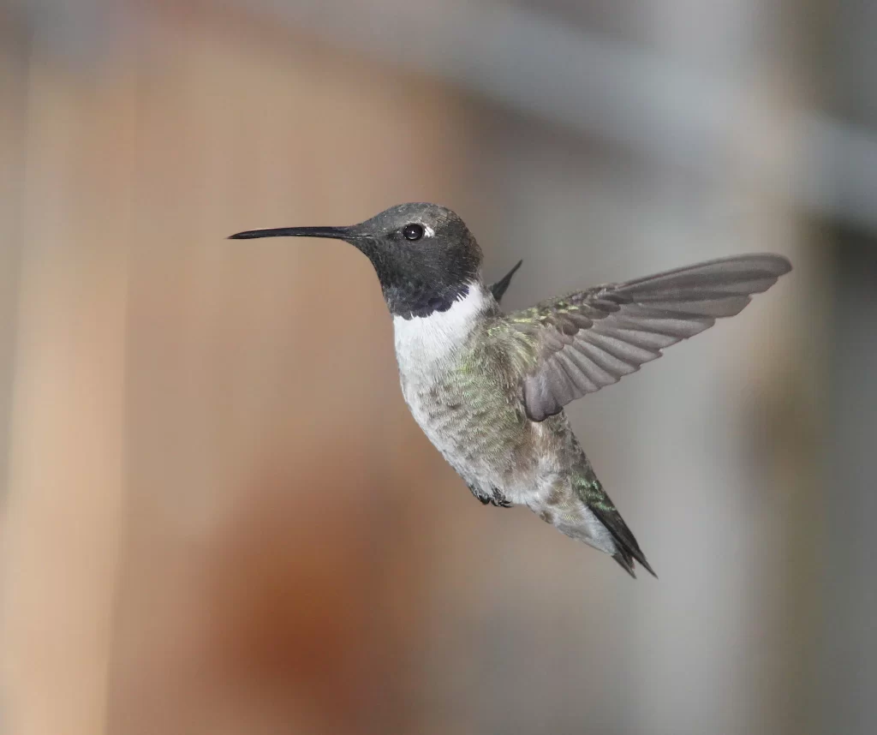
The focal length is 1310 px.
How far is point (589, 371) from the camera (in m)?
0.199
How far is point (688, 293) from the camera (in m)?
0.180
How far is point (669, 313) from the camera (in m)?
0.188
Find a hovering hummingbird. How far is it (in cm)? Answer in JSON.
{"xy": [525, 357], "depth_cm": 20.5}
